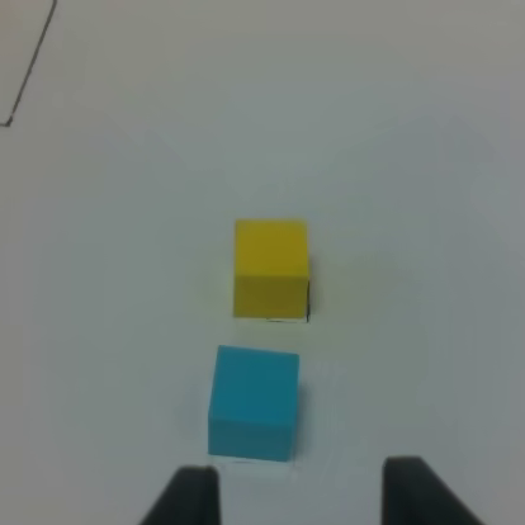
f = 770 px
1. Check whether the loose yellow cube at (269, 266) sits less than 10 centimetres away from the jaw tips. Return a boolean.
False
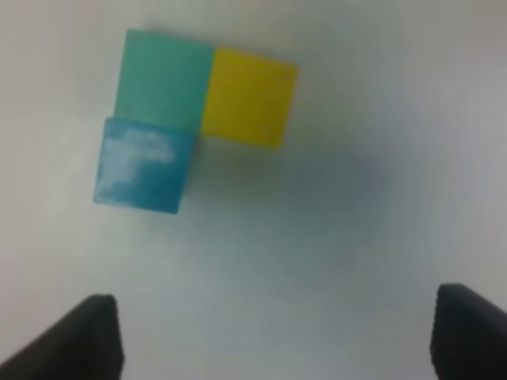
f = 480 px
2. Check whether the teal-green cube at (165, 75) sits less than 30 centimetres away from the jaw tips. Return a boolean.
True
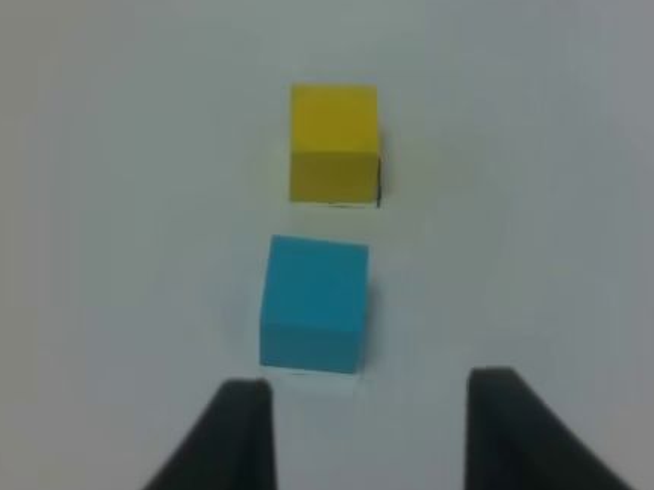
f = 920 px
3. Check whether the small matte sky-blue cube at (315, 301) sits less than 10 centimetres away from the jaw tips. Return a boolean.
False
